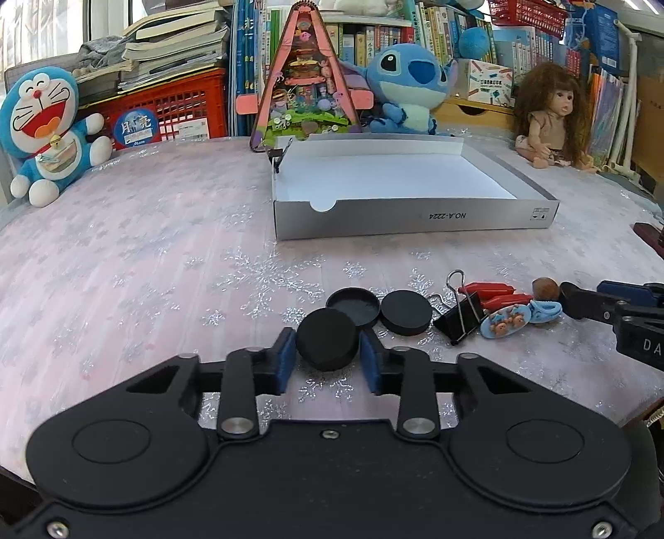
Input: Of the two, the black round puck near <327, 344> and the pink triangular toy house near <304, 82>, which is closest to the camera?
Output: the black round puck
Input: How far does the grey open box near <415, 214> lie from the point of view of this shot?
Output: approx. 25.3 cm
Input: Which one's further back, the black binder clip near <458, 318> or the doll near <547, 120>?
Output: the doll
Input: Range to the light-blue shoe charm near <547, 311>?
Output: approx. 17.3 cm
